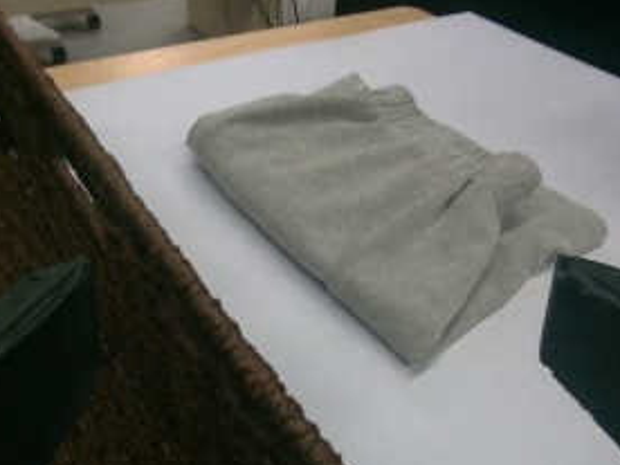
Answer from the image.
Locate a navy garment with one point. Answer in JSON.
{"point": null}
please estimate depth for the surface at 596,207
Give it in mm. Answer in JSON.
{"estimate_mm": 383}
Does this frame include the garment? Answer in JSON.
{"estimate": true}
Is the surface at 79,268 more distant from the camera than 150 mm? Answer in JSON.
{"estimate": false}
